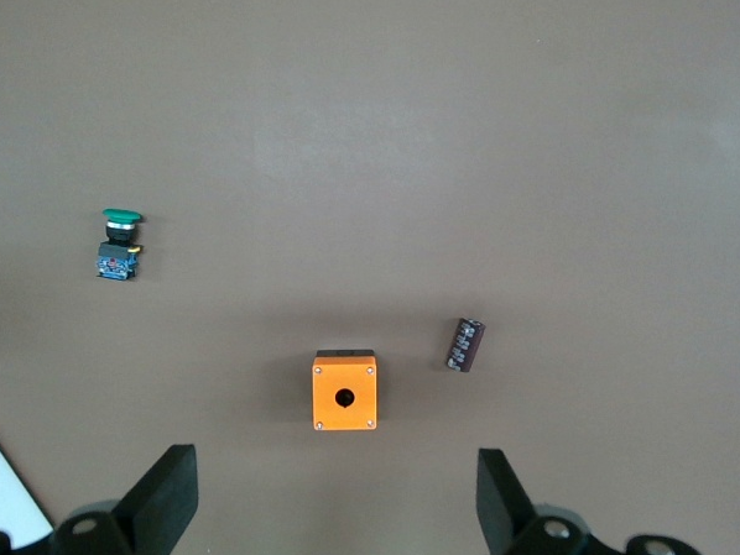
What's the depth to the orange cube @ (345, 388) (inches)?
about 21.3 in
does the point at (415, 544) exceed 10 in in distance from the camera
yes
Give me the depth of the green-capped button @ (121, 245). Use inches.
about 21.5 in
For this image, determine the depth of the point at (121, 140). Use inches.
about 21.7 in
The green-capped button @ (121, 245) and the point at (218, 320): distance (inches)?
about 5.5 in
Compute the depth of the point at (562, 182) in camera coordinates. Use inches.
about 22.7 in
